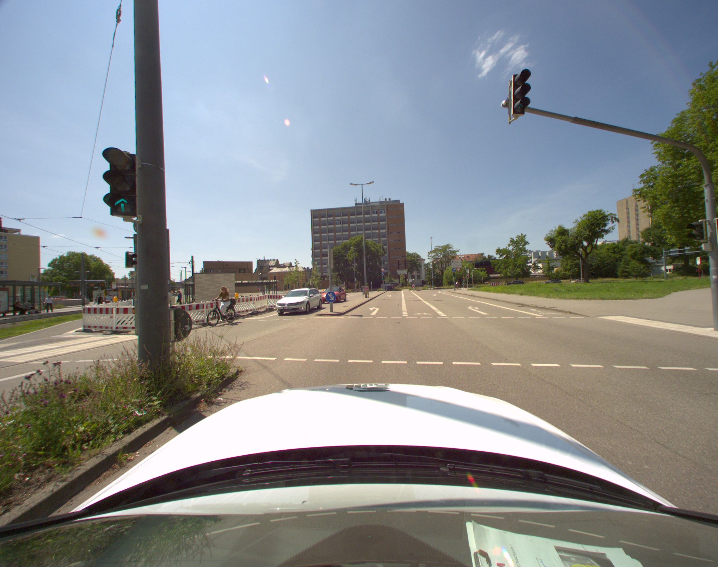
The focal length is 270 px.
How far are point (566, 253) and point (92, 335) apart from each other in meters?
52.6

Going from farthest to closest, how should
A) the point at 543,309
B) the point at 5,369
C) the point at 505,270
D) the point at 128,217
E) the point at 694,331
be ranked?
the point at 505,270, the point at 543,309, the point at 694,331, the point at 5,369, the point at 128,217

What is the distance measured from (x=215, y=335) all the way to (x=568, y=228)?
5109 centimetres

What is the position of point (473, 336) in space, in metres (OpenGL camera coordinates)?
(3.12, -1.54, -7.67)

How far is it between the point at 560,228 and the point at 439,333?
46153 millimetres

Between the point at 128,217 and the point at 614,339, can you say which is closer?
the point at 128,217

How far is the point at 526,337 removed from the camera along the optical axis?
294 inches

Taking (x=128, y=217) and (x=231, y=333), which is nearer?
(x=128, y=217)

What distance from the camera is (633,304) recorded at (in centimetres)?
1380

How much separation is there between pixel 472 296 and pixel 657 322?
19.2 m

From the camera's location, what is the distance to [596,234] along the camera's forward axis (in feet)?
127

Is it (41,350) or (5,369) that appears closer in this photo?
(5,369)

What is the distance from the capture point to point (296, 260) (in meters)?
41.1

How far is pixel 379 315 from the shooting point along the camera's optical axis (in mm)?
13437

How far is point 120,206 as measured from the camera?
11.2ft

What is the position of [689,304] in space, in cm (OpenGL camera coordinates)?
(1511, -105, -1248)

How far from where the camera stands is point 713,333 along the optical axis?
729cm

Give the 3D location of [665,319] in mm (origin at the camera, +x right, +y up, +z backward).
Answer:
(10857, -1337, -9679)

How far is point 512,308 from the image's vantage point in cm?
1603

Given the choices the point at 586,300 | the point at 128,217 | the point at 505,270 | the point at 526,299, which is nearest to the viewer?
the point at 128,217

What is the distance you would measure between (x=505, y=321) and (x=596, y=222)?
40.8m

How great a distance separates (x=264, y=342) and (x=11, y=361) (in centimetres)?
615

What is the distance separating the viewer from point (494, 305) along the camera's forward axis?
17579mm
